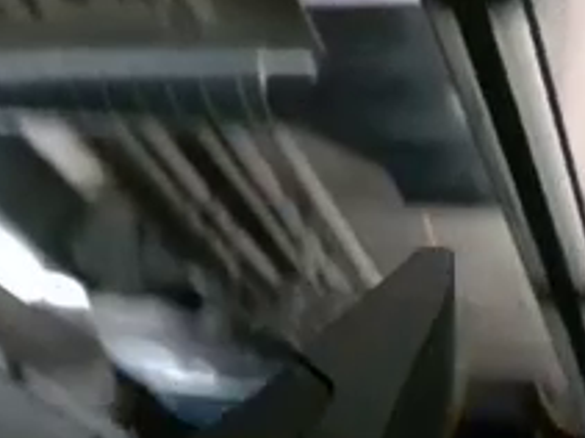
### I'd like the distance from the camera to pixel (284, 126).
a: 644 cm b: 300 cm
b

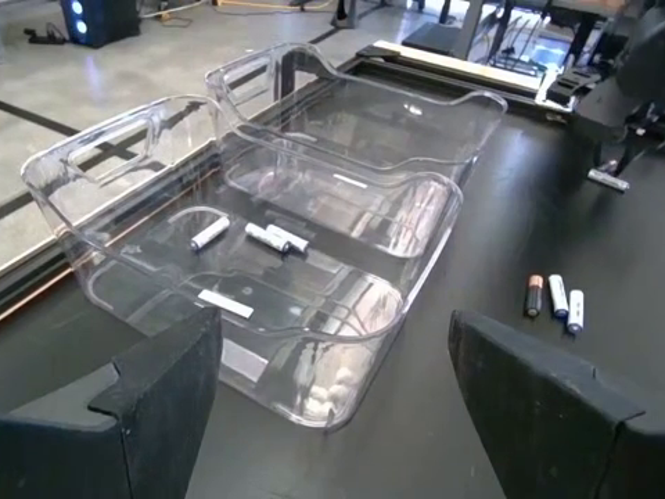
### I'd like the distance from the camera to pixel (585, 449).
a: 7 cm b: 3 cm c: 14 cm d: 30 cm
a

